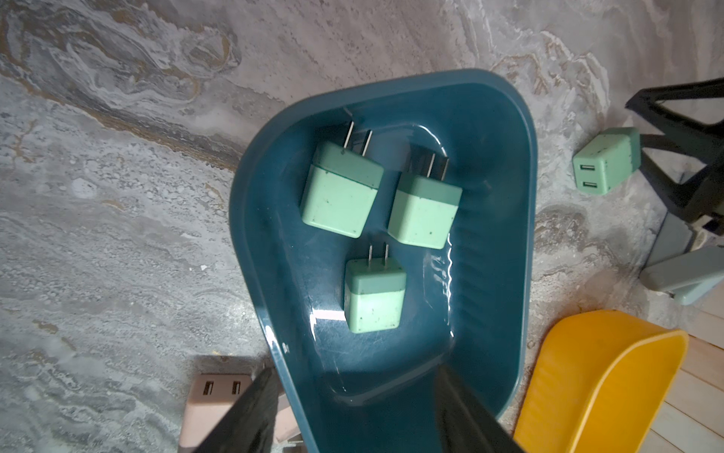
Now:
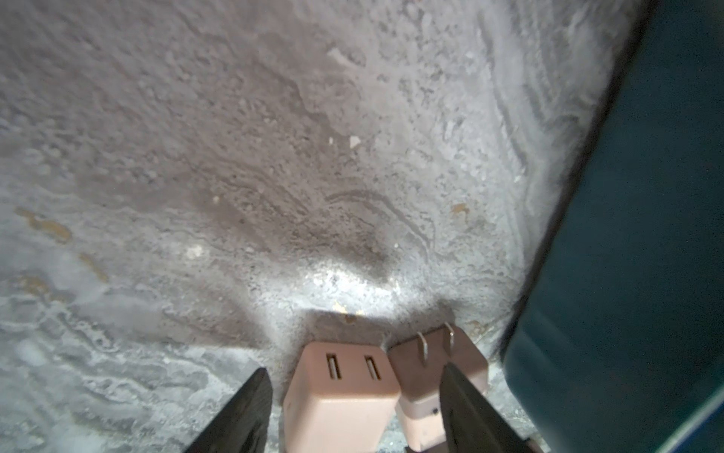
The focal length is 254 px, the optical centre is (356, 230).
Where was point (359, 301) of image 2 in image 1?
[228, 347]
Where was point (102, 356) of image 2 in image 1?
[71, 392]
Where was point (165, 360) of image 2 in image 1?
[108, 393]
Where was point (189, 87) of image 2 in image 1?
[115, 259]
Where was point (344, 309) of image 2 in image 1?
[219, 353]
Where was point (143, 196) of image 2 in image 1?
[94, 307]
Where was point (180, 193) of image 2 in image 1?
[113, 303]
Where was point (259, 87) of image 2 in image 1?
[149, 253]
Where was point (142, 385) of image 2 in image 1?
[94, 410]
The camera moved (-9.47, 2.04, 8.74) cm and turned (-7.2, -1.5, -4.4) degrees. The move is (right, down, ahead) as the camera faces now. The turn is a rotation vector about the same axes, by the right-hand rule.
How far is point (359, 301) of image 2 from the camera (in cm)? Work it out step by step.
Same point in image 1: (228, 347)
Lens distortion: small
With the camera's turn undone = (228, 347) rotated by (7.2, 1.5, 4.4) degrees = (235, 300)
Disparity in x = 235 - 359 = -124 px
Pixels from centre = 235 - 356 = -121 px
Depth = (focal length * move right - pixels from centre * move ahead) / disparity = (254 * (-9.47) - (-121) * 8.74) / (-124) = (-2405.38 - (-1057.54)) / (-124) = -1347.84 / (-124) = 10.9 cm
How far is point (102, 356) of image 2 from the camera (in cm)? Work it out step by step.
Same point in image 1: (71, 392)
Lens distortion: small, but non-square pixels can throw off triangulation
Depth by eye ~ 8.8 cm
